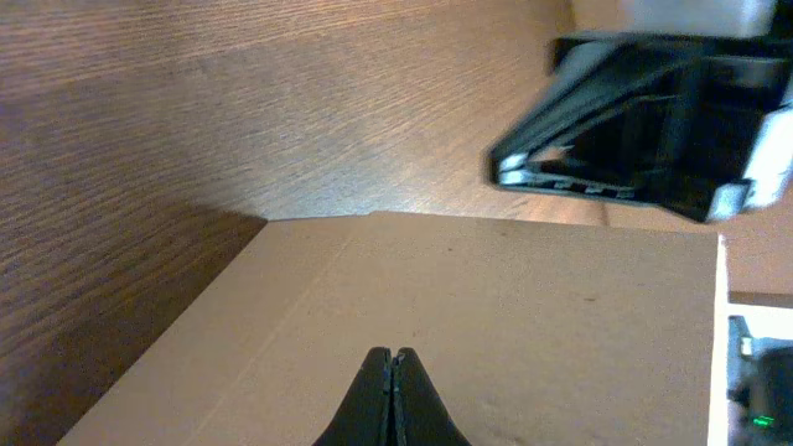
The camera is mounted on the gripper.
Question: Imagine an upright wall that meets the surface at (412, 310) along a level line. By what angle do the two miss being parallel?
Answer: 4 degrees.

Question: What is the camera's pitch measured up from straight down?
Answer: 47 degrees.

